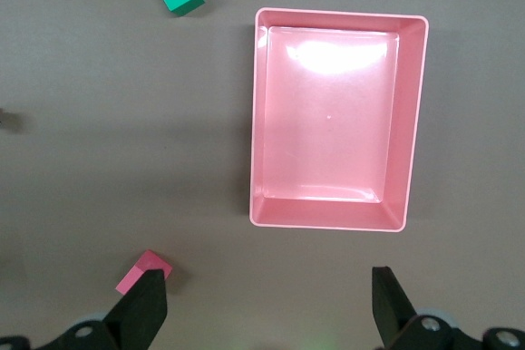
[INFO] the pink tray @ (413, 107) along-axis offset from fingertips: 365mm
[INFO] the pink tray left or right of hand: right
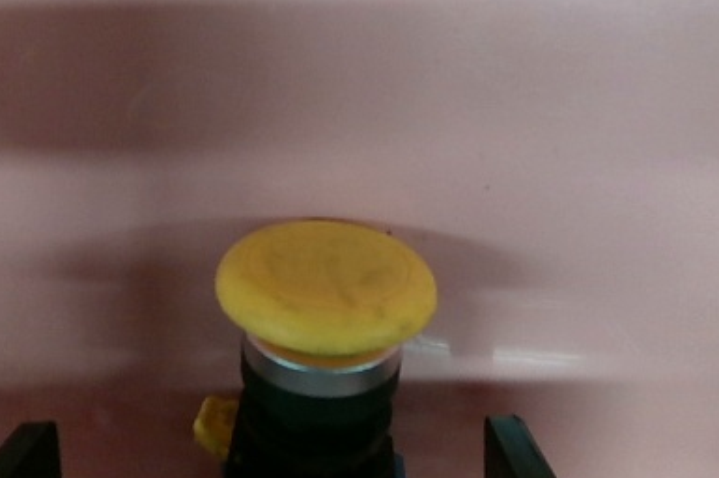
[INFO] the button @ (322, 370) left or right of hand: right
